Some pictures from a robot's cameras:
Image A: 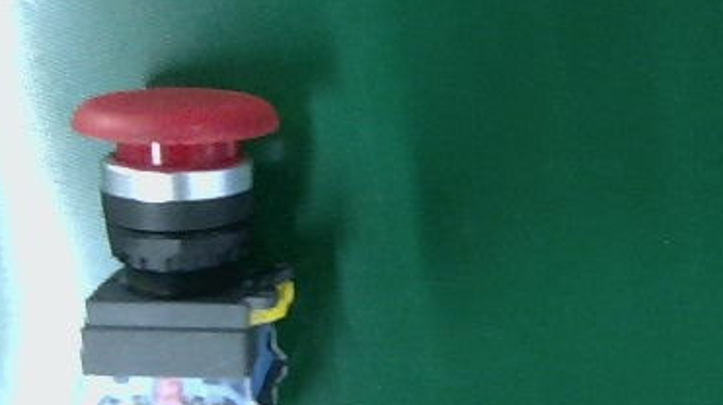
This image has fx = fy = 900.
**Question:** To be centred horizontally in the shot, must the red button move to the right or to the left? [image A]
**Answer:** Right.

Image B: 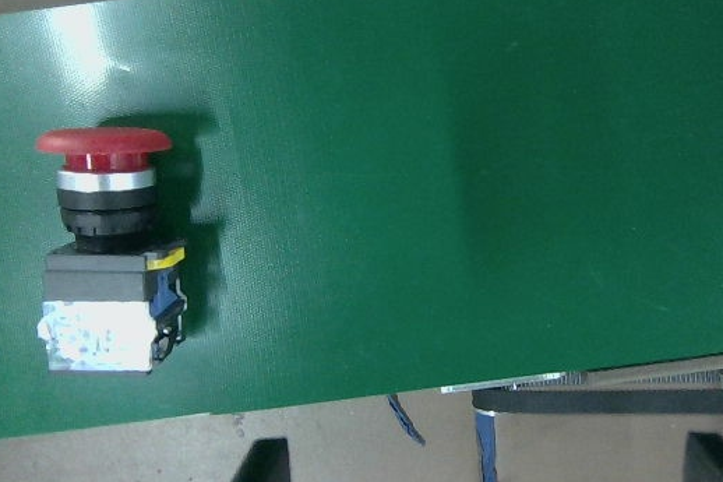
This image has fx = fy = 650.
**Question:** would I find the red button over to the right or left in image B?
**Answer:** Left.

